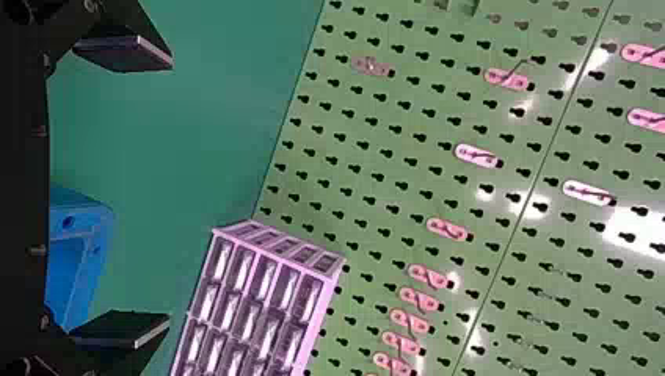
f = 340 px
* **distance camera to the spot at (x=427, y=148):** 24 inches.
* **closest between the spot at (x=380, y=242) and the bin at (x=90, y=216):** The bin at (x=90, y=216).
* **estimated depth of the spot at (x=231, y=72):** 18 inches.
